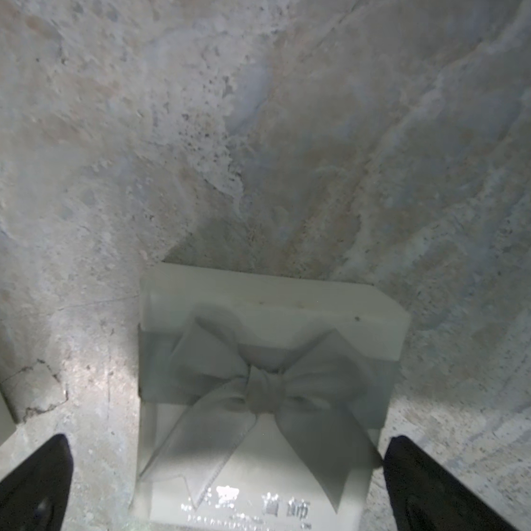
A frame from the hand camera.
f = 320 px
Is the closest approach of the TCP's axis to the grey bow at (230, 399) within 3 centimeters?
yes

